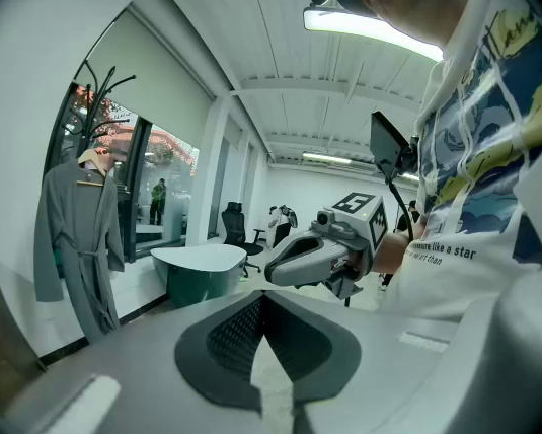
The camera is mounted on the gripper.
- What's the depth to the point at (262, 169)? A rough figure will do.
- 4.11m
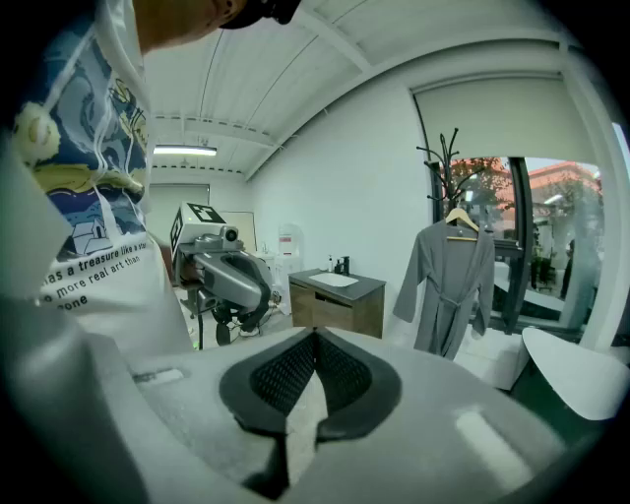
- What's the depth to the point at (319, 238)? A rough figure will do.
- 1.69m
